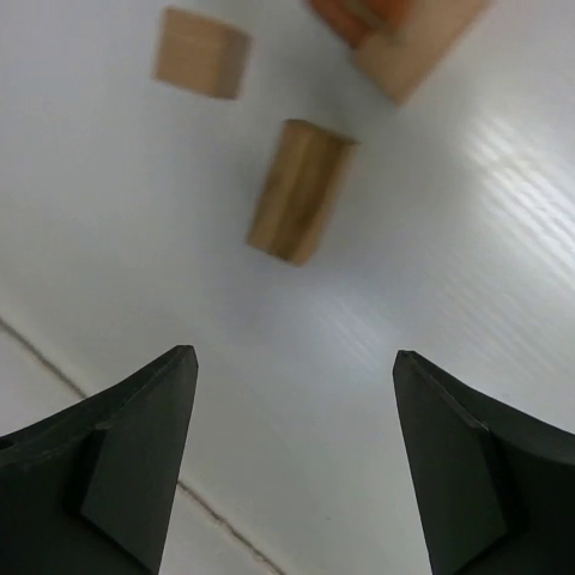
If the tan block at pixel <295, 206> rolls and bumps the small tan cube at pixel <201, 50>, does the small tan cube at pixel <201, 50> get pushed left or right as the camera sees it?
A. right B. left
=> B.
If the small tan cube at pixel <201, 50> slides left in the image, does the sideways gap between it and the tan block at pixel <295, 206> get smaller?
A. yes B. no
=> B.
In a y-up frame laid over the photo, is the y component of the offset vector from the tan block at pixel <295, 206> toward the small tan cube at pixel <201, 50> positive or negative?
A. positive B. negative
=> A.
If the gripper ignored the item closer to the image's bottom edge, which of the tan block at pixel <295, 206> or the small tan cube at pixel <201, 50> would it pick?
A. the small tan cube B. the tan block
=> A.
